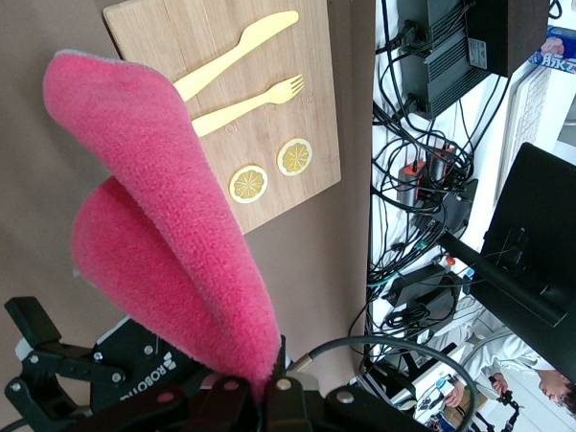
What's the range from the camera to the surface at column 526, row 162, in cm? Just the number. 70.6
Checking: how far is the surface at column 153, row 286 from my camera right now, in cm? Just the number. 15.5
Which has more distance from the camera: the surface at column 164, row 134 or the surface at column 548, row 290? surface at column 548, row 290
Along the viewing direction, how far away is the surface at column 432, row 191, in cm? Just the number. 72.0
